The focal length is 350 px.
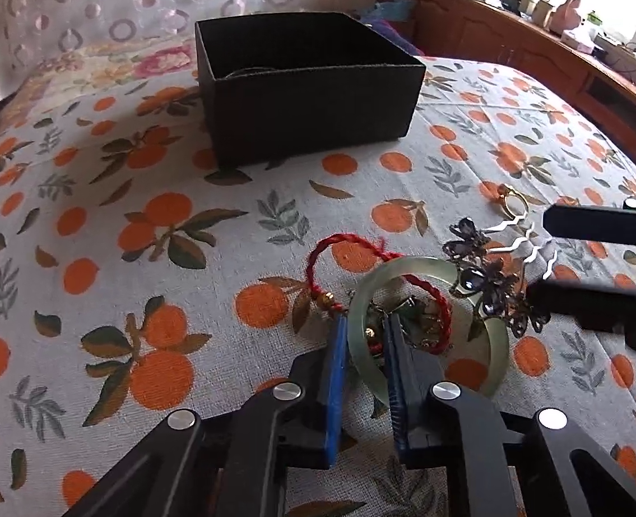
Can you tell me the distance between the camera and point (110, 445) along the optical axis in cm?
9.8

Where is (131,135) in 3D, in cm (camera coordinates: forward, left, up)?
(20.4, 13.2, 8.1)

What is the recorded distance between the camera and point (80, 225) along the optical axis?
15.6 cm

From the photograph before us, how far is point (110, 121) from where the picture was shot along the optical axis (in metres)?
0.214

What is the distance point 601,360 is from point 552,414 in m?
0.116

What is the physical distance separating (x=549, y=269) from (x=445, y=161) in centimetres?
9.9

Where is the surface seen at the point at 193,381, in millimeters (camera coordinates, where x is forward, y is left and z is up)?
(118, 48, -46)

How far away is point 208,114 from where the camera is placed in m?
0.194

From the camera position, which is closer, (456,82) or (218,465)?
(218,465)

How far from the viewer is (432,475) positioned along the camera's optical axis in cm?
10.1

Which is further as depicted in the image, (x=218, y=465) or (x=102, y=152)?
(x=102, y=152)

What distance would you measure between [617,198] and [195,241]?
33.2 centimetres

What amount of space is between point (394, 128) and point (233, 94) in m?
0.109

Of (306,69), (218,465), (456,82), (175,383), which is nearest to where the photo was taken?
(218,465)

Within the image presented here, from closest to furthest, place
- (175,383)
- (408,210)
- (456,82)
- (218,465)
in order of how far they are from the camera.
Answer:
(218,465) → (175,383) → (408,210) → (456,82)

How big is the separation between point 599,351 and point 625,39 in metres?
1.836

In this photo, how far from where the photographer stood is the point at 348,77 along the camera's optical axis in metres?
0.166

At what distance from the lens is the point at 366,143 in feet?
0.699

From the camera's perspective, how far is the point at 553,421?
58mm

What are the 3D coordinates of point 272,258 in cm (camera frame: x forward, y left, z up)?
(15.4, 2.1, 0.0)

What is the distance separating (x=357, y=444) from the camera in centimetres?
10.9

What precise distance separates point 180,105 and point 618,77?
147.6 cm

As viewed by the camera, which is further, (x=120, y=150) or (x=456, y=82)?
(x=456, y=82)
